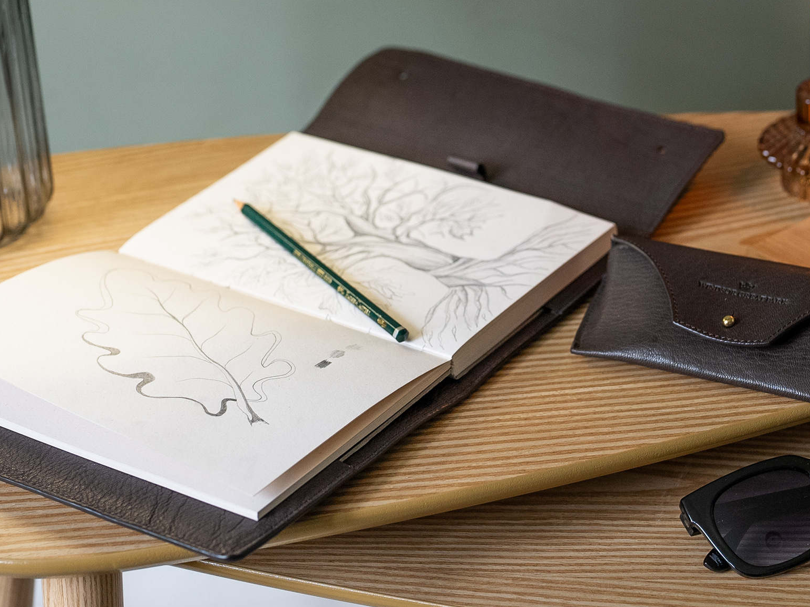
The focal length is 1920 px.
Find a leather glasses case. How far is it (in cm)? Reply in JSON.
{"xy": [758, 325], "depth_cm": 91.2}
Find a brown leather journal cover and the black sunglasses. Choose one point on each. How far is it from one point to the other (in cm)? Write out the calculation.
Brown leather journal cover: pixel (402, 129), depth ≈ 111.8 cm
Black sunglasses: pixel (804, 493), depth ≈ 89.5 cm
Offset in the image plane ≈ 25.6 cm
Depth offset = 111.8 − 89.5 = 22.3 cm
Straight-line distance = √(offset in the image plane² + depth offset²) = √(25.6² + 22.3²) = 34.0 cm
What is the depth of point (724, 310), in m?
0.923
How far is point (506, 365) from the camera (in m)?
0.948
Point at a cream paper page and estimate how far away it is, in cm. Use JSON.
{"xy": [176, 361], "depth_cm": 91.0}
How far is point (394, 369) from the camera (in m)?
0.904
